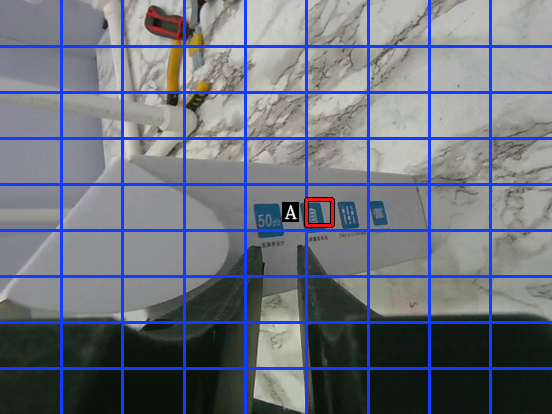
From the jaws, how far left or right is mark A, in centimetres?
right by 2.0 centimetres

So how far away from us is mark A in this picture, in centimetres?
18.8 centimetres

